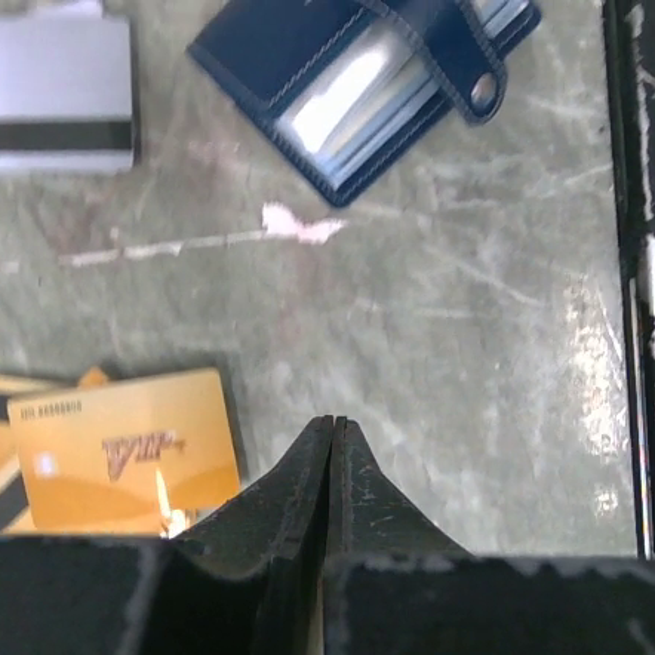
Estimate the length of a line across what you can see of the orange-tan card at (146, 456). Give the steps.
Physical size ≈ 8.4 cm
Opposite edges: (25, 474), (231, 444)
Size in pixels = √((231 - 25)² + (474 - 444)²) = 208 px
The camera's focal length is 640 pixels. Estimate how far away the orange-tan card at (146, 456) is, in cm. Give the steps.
Depth = focal length × physical size / size in pixels = 640 × 8.4 / 208 = 25.8 cm
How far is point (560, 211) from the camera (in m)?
0.24
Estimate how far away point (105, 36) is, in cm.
23.3
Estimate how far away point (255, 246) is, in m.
0.25
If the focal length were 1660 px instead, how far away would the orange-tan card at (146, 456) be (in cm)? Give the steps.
Depth = focal length × physical size / size in pixels = 1660 × 8.4 / 208 = 67.0 cm
